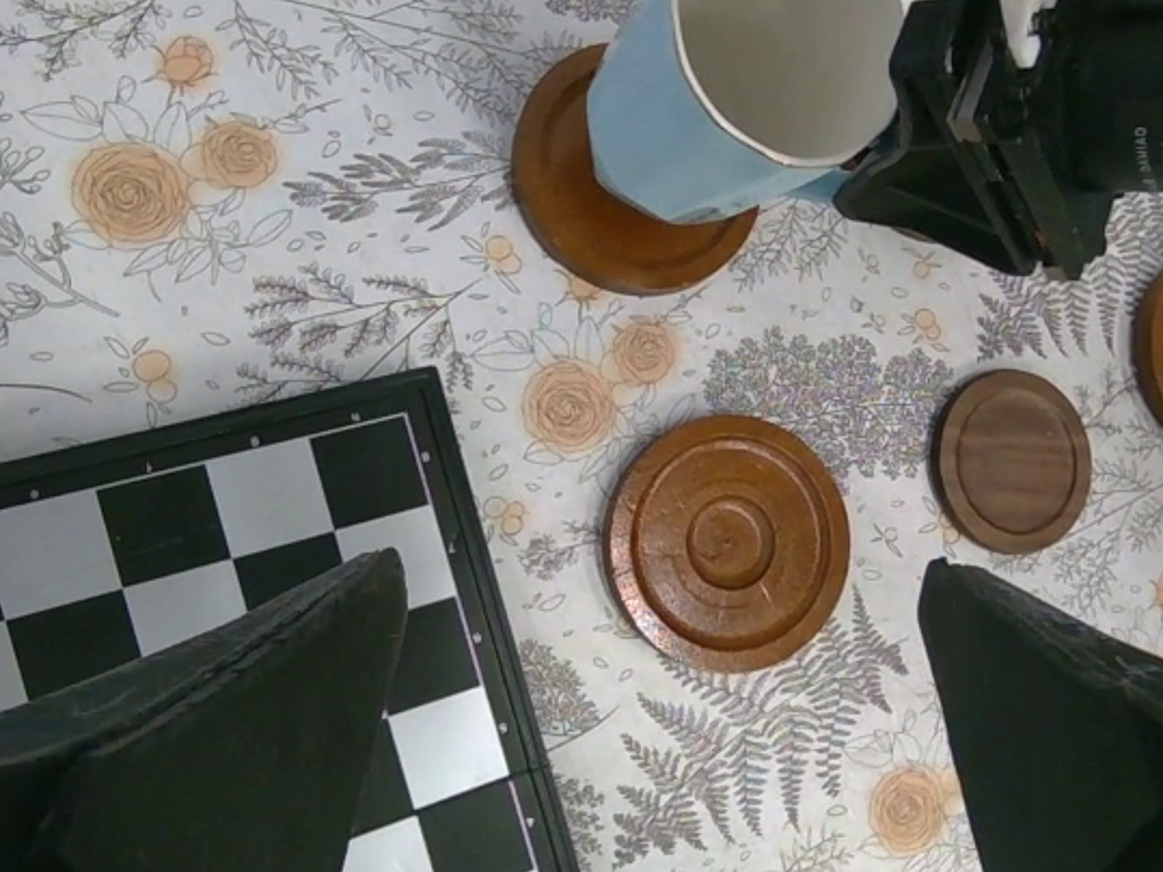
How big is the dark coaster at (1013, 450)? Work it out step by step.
Physical size ≈ 8.8 cm
Edge pixels: (1013, 372), (1013, 553)
Size in pixels = 553 - 372 = 181 px
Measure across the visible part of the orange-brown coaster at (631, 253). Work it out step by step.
Physical size ≈ 10.2 cm
Edge pixels: (529, 98), (695, 282)
Size in pixels = √((695 - 529)² + (282 - 98)²) = 248 px
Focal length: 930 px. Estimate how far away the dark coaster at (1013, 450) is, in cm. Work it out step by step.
Distance = focal length × physical size / size in pixels = 930 × 8.8 / 181 = 45.2 cm
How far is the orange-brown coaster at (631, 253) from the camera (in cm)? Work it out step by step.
Distance = focal length × physical size / size in pixels = 930 × 10.2 / 248 = 38.2 cm
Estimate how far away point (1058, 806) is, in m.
0.102
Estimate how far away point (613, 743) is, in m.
0.383
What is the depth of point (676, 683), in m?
0.394
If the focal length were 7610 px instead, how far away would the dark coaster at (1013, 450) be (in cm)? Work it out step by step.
Distance = focal length × physical size / size in pixels = 7610 × 8.8 / 181 = 370.0 cm
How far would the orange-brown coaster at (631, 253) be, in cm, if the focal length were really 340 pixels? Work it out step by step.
Distance = focal length × physical size / size in pixels = 340 × 10.2 / 248 = 14.0 cm
